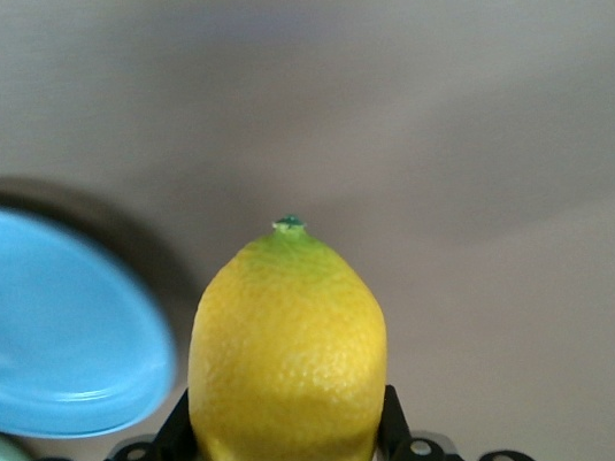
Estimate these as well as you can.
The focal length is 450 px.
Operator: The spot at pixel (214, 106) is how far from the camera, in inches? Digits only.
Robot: 9
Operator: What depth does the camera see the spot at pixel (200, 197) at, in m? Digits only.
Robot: 0.26
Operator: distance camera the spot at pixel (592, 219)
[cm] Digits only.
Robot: 25
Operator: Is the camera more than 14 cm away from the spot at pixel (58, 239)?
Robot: Yes
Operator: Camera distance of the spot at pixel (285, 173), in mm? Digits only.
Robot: 250
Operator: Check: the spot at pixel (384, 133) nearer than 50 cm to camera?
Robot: Yes
